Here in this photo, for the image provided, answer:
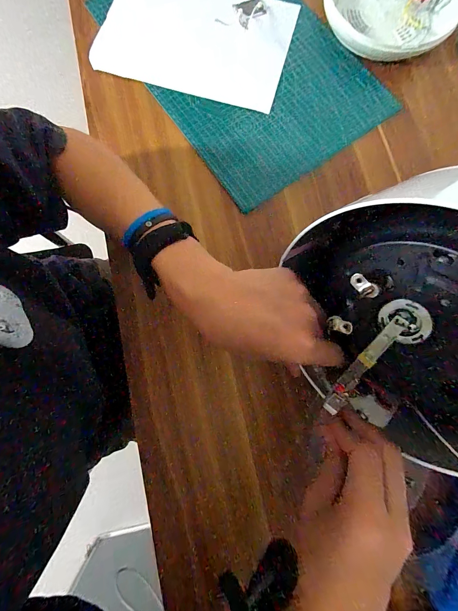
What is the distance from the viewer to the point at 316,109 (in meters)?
0.400

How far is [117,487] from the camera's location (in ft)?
3.295

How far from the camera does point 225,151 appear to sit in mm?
383

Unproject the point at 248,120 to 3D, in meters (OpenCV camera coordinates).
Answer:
(0.028, -0.272, 0.386)

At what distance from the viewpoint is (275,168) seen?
0.392m

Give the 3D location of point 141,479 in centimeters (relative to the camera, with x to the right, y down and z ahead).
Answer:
(-30.4, 57.9, 103.1)

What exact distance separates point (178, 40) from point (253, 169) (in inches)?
10.64

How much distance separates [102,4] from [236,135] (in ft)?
1.130

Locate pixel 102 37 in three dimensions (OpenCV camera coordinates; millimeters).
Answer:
(-194, -409, 373)

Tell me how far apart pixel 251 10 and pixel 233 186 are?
29.8 cm

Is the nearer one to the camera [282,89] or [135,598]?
[282,89]

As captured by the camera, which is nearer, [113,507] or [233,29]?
[233,29]

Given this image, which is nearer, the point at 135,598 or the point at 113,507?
the point at 135,598

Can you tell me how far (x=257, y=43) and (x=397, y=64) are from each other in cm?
22.5

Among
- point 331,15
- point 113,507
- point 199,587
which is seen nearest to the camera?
point 199,587

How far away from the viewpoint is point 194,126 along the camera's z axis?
0.380 metres

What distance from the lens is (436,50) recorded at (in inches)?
15.41

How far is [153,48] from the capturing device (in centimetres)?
40.8

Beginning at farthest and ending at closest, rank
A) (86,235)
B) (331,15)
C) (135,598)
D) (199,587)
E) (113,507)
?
(113,507), (86,235), (135,598), (331,15), (199,587)

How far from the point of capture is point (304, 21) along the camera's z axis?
399 mm

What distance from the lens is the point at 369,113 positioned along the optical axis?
15.93 inches

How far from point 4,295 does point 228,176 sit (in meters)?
0.298

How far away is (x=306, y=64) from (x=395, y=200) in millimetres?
374
